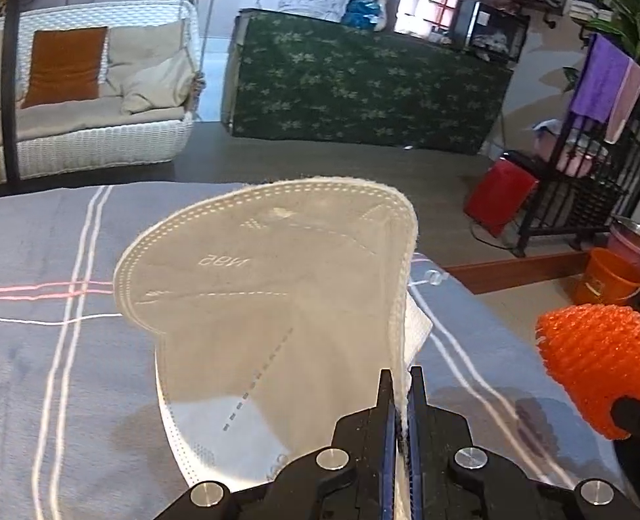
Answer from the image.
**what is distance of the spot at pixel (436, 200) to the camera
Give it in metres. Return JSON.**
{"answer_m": 1.92}

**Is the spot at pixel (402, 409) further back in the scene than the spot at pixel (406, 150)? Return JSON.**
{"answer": false}

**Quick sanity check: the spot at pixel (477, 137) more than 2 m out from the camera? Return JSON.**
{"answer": true}

